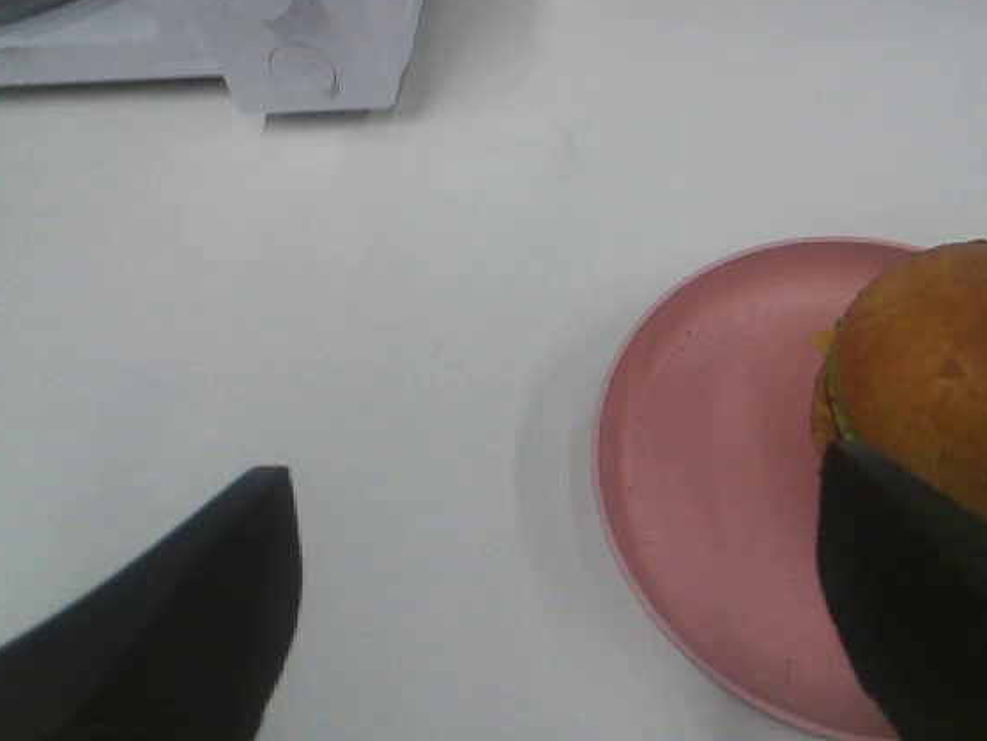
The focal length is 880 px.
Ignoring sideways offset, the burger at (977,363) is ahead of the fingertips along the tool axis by 15.2 cm.
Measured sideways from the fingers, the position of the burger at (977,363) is 13.3 cm to the right.
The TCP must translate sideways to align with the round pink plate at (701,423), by 6.7 cm to the right.
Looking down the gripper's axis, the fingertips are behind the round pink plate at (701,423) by 23.4 cm.
